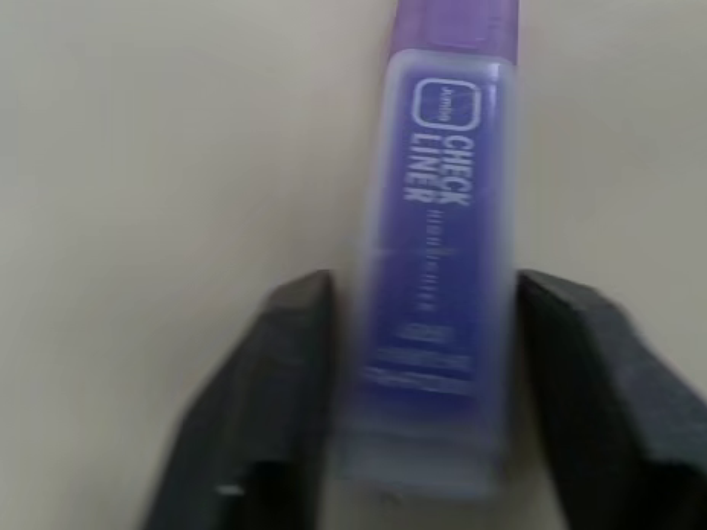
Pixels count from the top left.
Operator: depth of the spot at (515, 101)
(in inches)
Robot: ~4.4in
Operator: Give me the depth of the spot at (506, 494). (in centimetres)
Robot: ~8.2cm
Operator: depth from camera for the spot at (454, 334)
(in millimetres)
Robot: ~86mm
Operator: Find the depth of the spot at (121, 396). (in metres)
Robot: ~0.094m
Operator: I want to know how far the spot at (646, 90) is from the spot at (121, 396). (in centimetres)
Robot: ~11.0cm
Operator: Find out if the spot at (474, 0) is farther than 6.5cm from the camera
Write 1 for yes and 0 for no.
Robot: 1
